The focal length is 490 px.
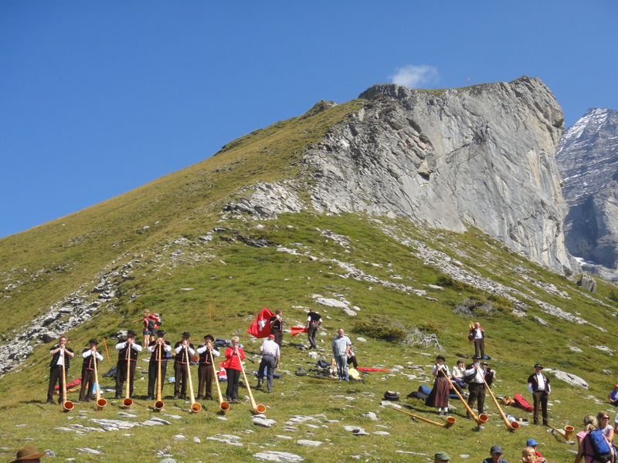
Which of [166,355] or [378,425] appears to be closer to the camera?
[378,425]

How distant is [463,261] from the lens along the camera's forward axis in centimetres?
6156

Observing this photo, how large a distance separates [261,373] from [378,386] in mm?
5285

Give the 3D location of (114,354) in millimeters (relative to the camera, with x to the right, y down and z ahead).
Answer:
(-10768, 6829, 27094)

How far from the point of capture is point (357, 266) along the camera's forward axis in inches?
1879

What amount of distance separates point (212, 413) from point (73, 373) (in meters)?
13.5

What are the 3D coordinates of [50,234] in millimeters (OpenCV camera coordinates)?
(-41925, 439, 79312)

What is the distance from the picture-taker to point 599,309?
60.4 metres

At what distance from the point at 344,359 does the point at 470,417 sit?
598 cm

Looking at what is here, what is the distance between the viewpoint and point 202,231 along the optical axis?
50.5m

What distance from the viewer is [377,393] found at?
19.9 meters

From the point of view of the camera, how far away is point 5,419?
14.8m

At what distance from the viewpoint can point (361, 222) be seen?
6481 centimetres

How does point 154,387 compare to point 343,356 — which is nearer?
point 154,387

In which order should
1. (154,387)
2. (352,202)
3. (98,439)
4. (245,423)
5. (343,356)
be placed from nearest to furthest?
1. (98,439)
2. (245,423)
3. (154,387)
4. (343,356)
5. (352,202)

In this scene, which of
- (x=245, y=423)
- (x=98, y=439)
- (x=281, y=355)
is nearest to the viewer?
(x=98, y=439)

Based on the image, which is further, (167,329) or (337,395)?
(167,329)

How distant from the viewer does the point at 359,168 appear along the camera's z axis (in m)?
78.6

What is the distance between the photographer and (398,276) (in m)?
48.1

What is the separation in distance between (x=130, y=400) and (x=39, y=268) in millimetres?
51265

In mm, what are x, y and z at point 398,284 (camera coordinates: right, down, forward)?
(8469, 4980, 46000)

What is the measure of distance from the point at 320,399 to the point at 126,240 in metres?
51.7

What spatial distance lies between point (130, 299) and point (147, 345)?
394 inches
